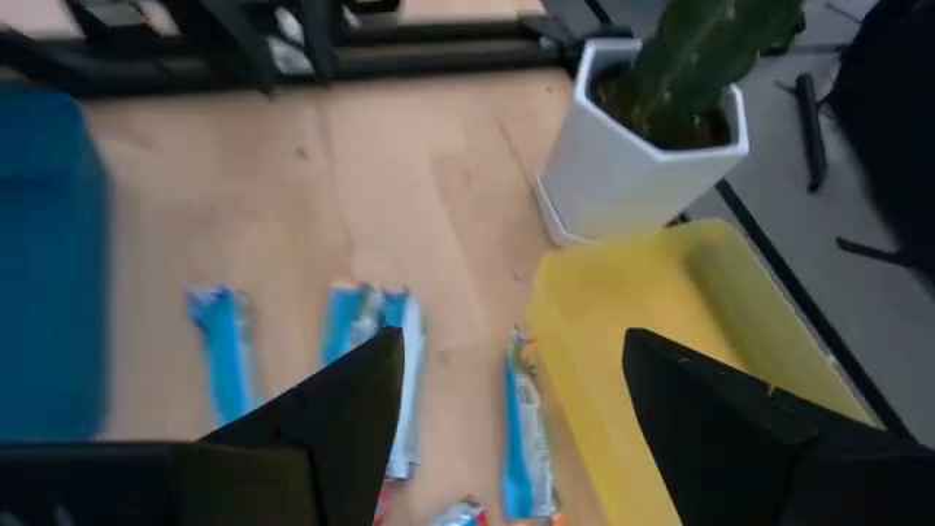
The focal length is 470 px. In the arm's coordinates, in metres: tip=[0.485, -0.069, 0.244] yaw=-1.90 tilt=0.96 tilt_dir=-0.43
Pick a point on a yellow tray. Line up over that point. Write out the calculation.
Yellow tray: pixel (680, 282)
Spot straight below the gripper: (429, 498)
Offset right in the image ≈ 0.215 m
Offset up in the image ≈ 0.180 m
Image right, in the arm's axes = (cos(yaw), sin(yaw)) = (cos(-1.90), sin(-1.90)) = (-0.323, -0.946)
Image up, in the arm's axes = (-sin(yaw), cos(yaw)) = (0.946, -0.323)
Move = offset right · image right + offset up · image up = 0.215 · (-0.323, -0.946) + 0.180 · (0.946, -0.323) = (0.101, -0.262) m
New position = tip + move = (0.485, -0.069) + (0.101, -0.262) = (0.586, -0.331) m
Length of the move = √(0.101² + (-0.262)²) = 0.281 m
Lined up to begin with (within 0.02 m)? 0.281 ≥ 0.02, so no
